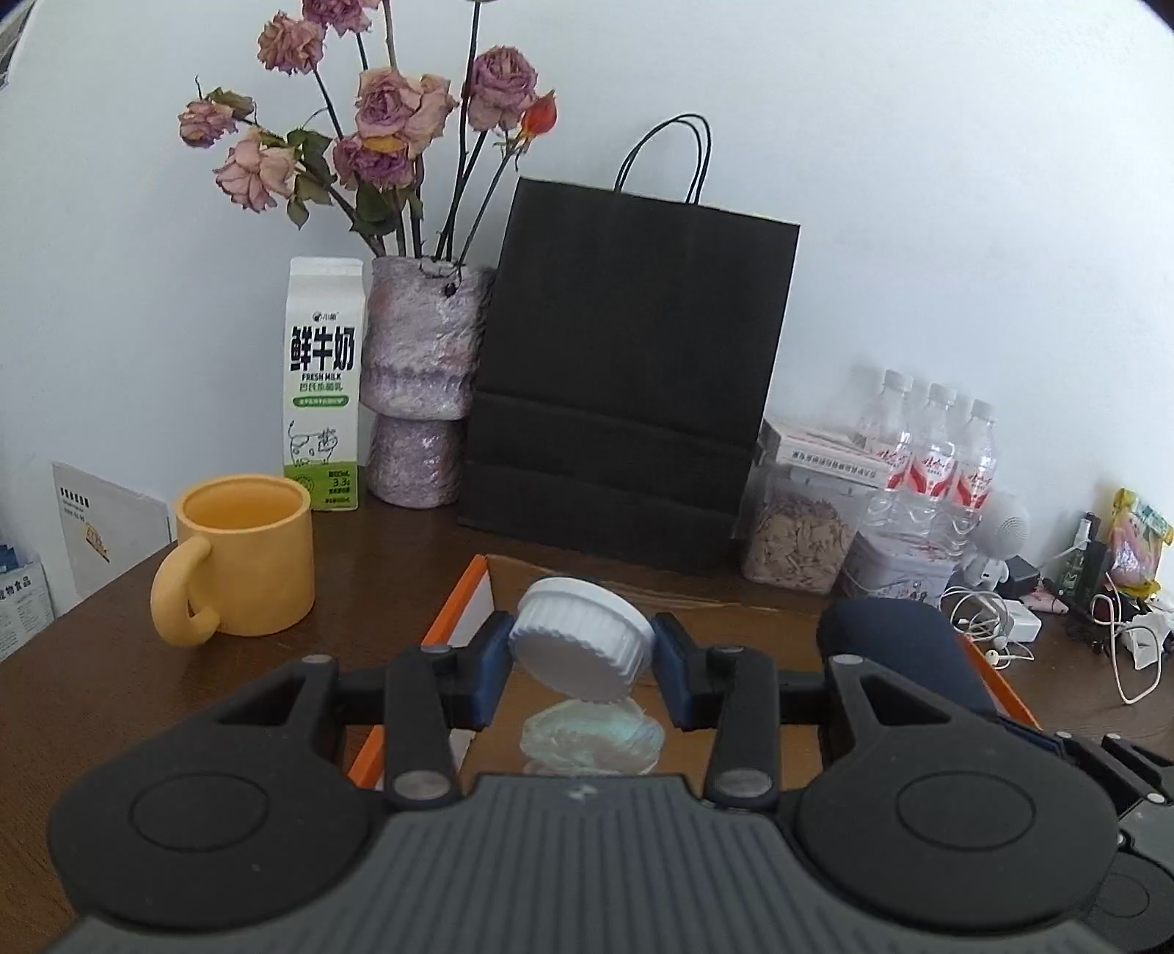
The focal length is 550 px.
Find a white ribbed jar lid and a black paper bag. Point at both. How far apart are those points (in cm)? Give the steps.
White ribbed jar lid: at (577, 637), depth ≈ 11.7 cm
Black paper bag: at (633, 326), depth ≈ 45.2 cm
Gap across the image ≈ 17.7 cm
Depth gap = 45.2 - 11.7 = 33.5 cm
Straight-line distance = √(gap across the image² + depth gap²) = √(17.7² + 33.5²) = 37.9 cm
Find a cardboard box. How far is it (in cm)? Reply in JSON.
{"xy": [491, 584], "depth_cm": 31.6}
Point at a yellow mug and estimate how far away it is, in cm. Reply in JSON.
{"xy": [242, 561], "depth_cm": 27.4}
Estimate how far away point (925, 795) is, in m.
0.049
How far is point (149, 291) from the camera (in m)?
0.597
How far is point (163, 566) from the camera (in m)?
0.233
